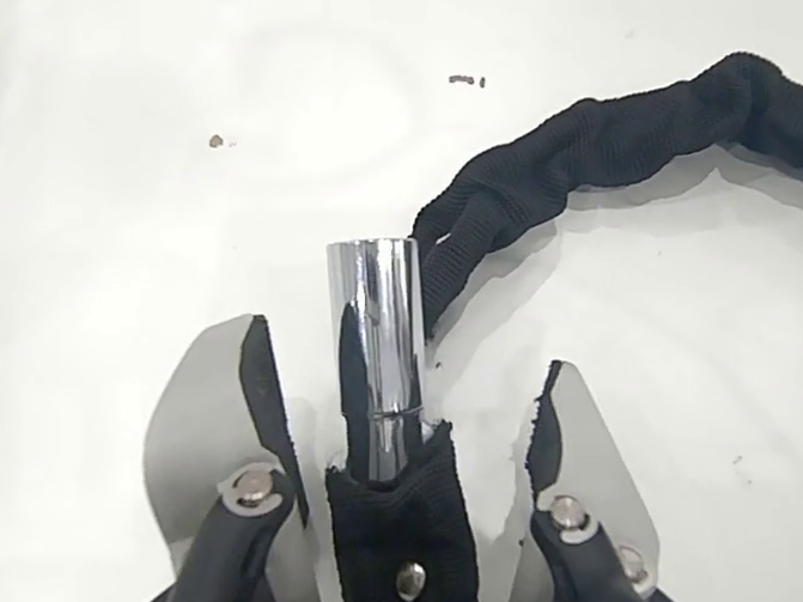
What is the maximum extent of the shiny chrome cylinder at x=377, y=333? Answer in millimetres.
Roughly 47 millimetres
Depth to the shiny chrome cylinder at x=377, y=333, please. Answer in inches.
Roughly 4.4 inches
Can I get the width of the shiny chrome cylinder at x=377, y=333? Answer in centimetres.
Roughly 1.6 centimetres
